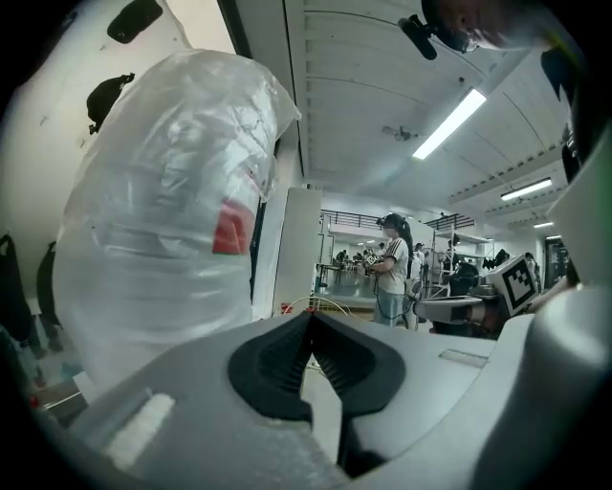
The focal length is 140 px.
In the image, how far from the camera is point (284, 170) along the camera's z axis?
1808 millimetres

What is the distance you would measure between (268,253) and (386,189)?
10.637ft

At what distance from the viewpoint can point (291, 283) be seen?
5.356 ft

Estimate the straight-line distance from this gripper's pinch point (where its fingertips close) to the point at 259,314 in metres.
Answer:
1.76

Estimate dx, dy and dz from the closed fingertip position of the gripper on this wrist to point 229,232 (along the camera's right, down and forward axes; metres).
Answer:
(-0.089, -0.064, 0.032)

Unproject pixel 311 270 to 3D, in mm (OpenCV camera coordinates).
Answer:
(47, 323, 1653)

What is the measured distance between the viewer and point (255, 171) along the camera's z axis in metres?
0.17

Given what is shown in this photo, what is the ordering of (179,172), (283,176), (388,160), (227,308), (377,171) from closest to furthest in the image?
(179,172), (227,308), (283,176), (388,160), (377,171)

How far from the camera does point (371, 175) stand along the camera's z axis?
2826 millimetres

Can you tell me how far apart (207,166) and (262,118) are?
0.12 meters

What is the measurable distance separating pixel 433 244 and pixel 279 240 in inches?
143.54

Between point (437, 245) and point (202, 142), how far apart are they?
166.58 inches

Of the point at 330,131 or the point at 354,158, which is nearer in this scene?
the point at 330,131

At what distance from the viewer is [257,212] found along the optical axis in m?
1.62

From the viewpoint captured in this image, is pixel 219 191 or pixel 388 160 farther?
pixel 388 160

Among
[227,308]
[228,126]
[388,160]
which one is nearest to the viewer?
[228,126]

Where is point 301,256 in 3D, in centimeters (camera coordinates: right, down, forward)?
(-6.4, 15.7, 166.8)

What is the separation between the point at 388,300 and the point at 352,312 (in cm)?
161.9

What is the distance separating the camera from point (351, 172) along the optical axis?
9.402ft

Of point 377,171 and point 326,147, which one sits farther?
point 377,171

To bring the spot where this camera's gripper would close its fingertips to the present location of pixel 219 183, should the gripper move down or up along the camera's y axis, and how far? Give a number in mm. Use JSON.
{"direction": "up", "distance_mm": 109}

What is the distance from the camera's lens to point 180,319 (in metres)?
0.10

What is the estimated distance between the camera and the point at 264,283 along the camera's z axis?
63.85 inches

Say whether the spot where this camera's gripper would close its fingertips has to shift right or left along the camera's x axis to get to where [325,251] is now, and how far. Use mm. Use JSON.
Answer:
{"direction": "right", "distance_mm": 244}

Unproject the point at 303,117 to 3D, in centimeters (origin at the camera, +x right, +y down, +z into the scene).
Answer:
(-4.7, -165.5, 155.5)

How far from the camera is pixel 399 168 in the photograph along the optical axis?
2381 mm

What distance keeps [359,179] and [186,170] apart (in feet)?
11.57
